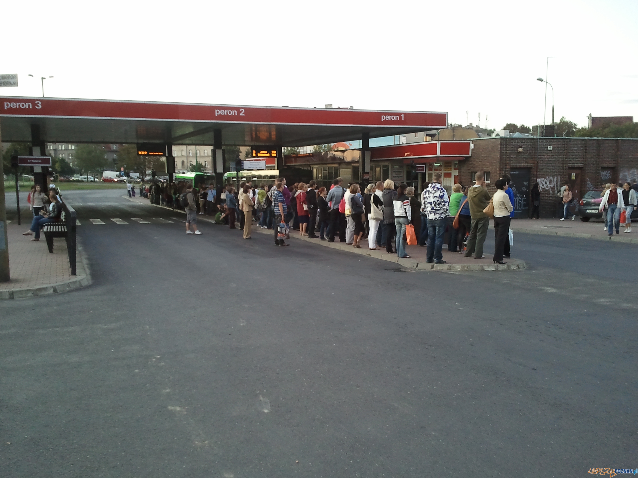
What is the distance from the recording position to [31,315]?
7930 millimetres

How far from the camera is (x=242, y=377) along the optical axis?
5.33 m

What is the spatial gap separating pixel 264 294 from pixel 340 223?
315 inches

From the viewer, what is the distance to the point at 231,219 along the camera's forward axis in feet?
74.5

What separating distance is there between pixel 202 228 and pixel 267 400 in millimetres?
18901

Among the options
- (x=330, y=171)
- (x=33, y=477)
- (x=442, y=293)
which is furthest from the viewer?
(x=330, y=171)

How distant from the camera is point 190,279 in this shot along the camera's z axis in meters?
10.7

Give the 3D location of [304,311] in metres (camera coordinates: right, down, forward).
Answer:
(-0.20, 1.03, 7.98)

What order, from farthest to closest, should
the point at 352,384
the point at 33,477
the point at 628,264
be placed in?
the point at 628,264 > the point at 352,384 > the point at 33,477

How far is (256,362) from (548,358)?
3.04 m

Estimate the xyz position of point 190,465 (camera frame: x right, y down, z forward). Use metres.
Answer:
(-0.85, 1.50, 3.70)

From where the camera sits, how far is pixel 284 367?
18.4ft

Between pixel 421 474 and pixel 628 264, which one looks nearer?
pixel 421 474

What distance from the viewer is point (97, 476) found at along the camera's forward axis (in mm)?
3580

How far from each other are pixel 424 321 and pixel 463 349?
1.24 metres

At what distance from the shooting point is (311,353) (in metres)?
6.05

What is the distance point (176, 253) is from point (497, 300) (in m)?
8.91

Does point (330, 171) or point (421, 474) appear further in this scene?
point (330, 171)

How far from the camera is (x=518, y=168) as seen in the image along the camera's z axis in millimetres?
29516

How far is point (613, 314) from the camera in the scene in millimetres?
7715

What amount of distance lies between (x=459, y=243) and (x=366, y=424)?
34.1 feet

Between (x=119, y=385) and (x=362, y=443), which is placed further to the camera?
(x=119, y=385)

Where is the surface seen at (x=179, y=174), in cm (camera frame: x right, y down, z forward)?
(-1366, -635, 5512)
